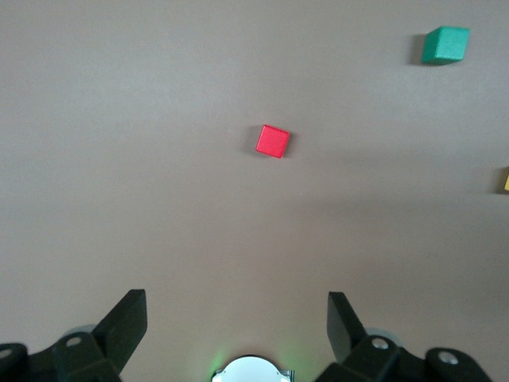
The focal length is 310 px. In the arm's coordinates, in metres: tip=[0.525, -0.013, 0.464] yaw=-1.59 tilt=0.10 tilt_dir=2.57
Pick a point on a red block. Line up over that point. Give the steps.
Red block: at (273, 139)
Going straight down, the gripper lands at: (264, 184)
Gap right in the image ≈ 0.019 m
Gap up in the image ≈ 0.090 m
Image right, in the arm's axes = (cos(yaw), sin(yaw)) = (cos(-1.59), sin(-1.59)) = (-0.019, -1.000)
Image up, in the arm's axes = (-sin(yaw), cos(yaw)) = (1.000, -0.019)
Move = gap right · image right + gap up · image up = 0.019 · (-0.019, -1.000) + 0.090 · (1.000, -0.019) = (0.090, -0.021) m
New position = tip + move = (0.525, -0.013) + (0.090, -0.021) = (0.615, -0.034) m
Distance to move = √(0.090² + (-0.021)²) = 0.092 m
Already lined up (within 0.02 m)? 0.092 ≥ 0.02, so no
